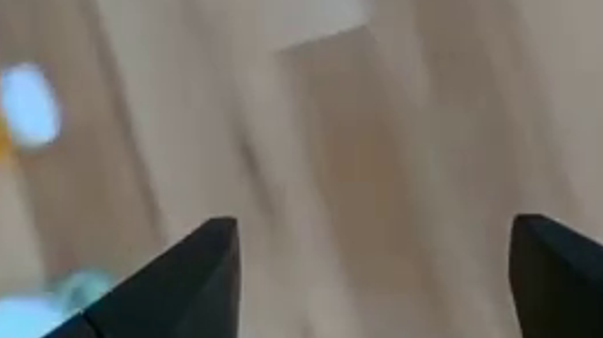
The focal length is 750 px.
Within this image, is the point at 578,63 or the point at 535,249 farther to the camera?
the point at 578,63

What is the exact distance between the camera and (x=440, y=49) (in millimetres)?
255

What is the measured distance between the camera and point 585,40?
25.3 centimetres

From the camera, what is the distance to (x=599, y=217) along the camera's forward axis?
0.256 meters

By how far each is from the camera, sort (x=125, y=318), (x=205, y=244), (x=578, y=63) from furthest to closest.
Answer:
(x=578, y=63), (x=205, y=244), (x=125, y=318)

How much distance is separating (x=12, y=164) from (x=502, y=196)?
0.561 feet

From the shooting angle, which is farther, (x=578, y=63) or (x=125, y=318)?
(x=578, y=63)

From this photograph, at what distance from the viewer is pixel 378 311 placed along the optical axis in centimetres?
26.1

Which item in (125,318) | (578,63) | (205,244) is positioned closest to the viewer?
(125,318)

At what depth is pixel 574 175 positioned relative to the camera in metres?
0.256

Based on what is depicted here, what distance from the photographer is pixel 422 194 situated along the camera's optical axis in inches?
10.16

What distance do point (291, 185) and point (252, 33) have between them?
54 millimetres

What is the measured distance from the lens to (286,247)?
0.856 ft

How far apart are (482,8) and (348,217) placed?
0.282ft

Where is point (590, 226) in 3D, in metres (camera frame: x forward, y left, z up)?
(0.257, -0.100, -0.020)

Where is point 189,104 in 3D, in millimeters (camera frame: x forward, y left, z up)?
(260, 39, 23)

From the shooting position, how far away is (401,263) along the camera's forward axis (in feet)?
0.852

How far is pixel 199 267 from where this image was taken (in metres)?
0.088

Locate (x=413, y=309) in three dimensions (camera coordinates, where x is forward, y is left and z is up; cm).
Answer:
(26.0, -3.9, -4.8)

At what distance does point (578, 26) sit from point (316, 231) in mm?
115

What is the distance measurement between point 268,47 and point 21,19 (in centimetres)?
8.7

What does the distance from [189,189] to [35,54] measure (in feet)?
0.237

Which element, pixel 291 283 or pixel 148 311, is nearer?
pixel 148 311
